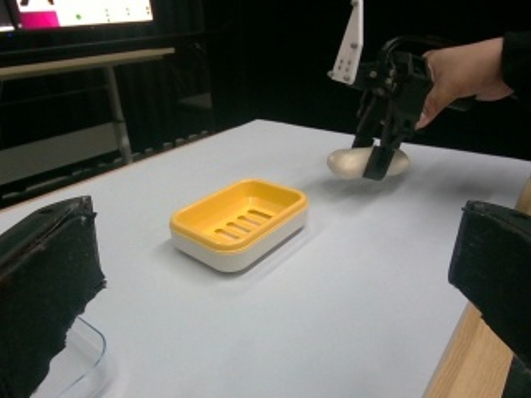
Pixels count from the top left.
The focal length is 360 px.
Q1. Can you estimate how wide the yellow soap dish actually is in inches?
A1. 5.3

